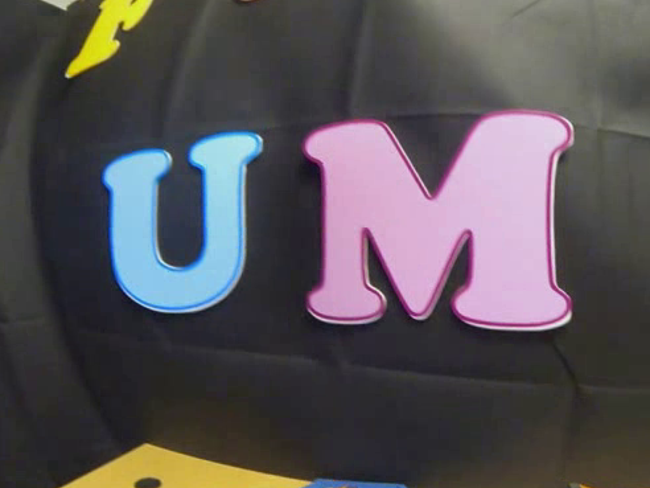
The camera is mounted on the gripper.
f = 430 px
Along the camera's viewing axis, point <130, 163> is 0.71 m out.
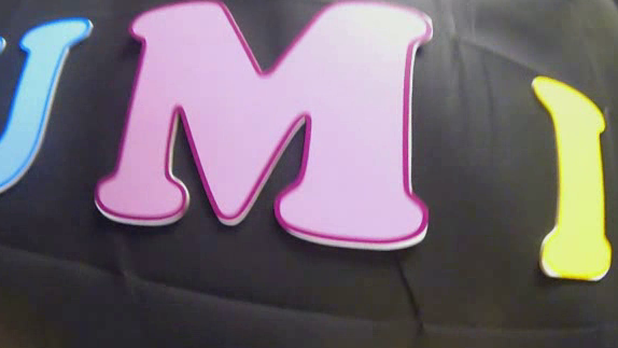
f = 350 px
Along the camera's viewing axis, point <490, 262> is 0.31 m out.
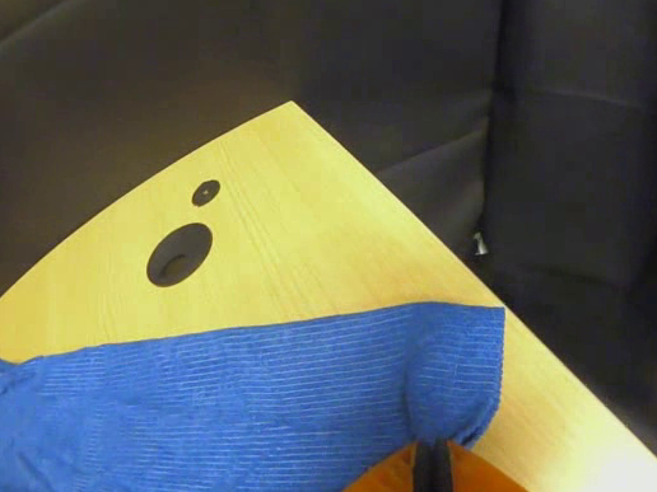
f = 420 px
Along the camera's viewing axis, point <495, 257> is 0.69 m out.
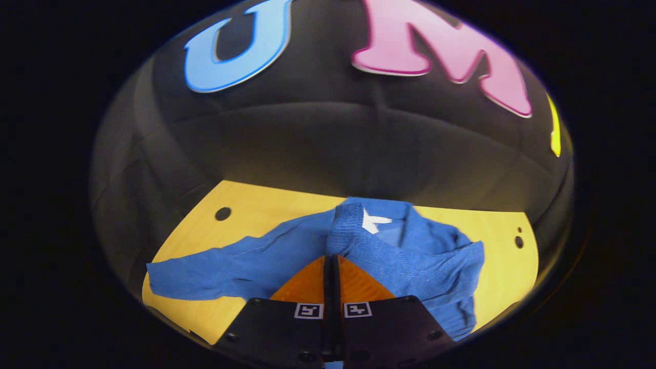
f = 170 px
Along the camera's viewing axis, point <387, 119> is 0.24 m out.
